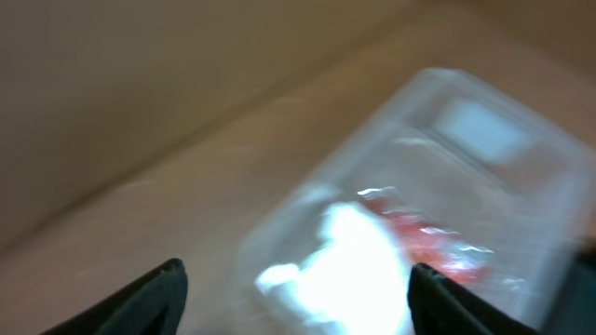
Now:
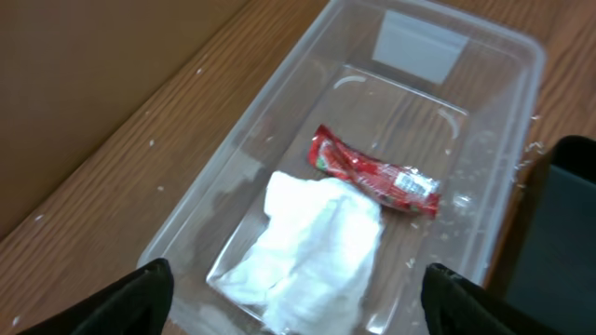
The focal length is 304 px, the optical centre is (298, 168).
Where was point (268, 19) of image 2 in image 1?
[352, 72]
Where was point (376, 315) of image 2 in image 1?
out of view
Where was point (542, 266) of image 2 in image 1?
out of view
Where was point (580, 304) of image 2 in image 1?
out of view
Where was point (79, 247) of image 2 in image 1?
[159, 219]
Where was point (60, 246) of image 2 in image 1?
[143, 214]
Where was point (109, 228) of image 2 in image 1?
[188, 210]
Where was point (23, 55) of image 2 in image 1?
[187, 58]
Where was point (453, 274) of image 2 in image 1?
on the gripper
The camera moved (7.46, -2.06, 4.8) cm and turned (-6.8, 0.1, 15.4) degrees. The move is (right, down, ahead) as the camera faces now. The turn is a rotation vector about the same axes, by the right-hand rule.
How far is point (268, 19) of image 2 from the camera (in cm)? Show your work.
Match in image 1: (352, 72)
Lens distortion: small
Without the rotation = (352, 72) rotated by (6.8, -0.1, -15.4) degrees = (320, 19)
Shift in x = 320 - 268 = 52 px
Pixels from centre = 320 - 298 = 22 px
Depth = (focal length × move right - pixels from centre × move ahead) / shift = (304 × 7.46 - 22 × 4.8) / 52 = (2267.84 - 105.6) / 52 = 2162.24 / 52 = 41.6 cm
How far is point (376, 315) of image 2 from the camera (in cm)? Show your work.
Match in image 1: out of view, so can't triangulate
Estimated depth ≈ 25.7 cm
